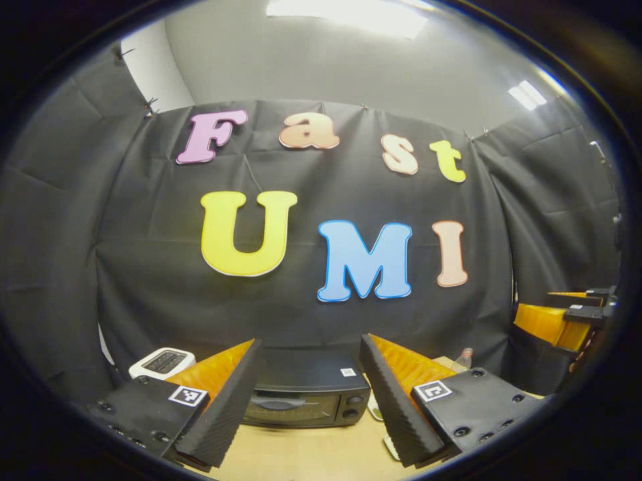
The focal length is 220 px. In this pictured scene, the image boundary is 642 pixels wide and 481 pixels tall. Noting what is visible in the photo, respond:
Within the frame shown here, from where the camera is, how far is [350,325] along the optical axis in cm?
69.9

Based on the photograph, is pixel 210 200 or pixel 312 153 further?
pixel 312 153

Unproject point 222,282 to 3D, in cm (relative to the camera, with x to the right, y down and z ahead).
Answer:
(-33.3, 16.1, 65.8)

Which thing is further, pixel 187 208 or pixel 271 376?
pixel 187 208

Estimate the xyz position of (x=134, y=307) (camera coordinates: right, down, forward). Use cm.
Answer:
(-71.3, 29.3, 55.0)

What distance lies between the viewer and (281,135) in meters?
0.837

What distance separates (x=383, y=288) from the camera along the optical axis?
74.6cm

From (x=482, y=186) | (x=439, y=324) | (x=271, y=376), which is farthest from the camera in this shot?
(x=482, y=186)

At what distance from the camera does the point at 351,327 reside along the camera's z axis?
2.289 feet

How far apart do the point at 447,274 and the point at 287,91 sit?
2.317 meters

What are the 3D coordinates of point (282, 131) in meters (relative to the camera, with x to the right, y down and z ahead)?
(-0.164, -0.563, 0.841)

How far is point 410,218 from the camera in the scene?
2.756ft

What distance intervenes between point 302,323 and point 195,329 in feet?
1.276

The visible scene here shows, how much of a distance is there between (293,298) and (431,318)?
575 millimetres

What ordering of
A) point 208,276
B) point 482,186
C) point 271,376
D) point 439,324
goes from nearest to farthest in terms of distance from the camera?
point 271,376, point 208,276, point 439,324, point 482,186

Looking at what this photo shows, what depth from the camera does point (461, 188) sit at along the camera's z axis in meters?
0.937

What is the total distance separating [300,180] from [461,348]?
1.164m

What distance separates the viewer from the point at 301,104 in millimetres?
882

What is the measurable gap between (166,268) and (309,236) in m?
0.552

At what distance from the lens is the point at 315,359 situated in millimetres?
491

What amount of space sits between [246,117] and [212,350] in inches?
45.49

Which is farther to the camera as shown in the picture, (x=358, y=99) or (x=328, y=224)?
(x=358, y=99)

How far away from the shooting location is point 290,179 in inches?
31.54
